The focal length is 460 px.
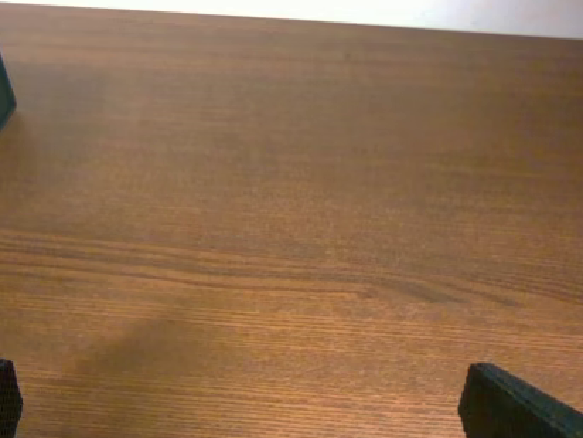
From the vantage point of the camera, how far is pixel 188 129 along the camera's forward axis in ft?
1.34

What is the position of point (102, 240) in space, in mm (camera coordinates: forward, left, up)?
(308, 132, -15)

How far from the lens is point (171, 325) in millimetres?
272

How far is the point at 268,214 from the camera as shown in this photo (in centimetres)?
34.8

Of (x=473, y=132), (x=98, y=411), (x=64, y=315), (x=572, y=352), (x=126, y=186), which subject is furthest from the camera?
(x=473, y=132)

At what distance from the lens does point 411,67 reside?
0.54 m

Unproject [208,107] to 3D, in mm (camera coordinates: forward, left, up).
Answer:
(436, 80, 108)

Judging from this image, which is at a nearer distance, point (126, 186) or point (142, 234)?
point (142, 234)

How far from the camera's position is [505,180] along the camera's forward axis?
1.351ft

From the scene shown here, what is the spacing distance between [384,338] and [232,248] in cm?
11.5

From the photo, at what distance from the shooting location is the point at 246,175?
37.5cm

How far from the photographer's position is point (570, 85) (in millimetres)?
548

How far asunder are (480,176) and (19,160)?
38.7cm

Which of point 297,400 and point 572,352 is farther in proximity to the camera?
point 572,352

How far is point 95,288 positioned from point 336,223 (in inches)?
6.96

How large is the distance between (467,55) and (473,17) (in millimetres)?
74

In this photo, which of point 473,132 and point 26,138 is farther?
point 473,132

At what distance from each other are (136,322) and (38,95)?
27.7 cm

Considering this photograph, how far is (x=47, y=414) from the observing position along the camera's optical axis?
226mm

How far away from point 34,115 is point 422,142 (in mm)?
357

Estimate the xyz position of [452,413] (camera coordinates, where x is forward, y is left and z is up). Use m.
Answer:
(0.262, -0.087, -0.106)

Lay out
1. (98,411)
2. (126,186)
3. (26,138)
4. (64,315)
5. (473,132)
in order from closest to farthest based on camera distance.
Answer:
(98,411), (64,315), (126,186), (26,138), (473,132)

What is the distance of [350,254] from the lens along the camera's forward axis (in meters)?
0.33
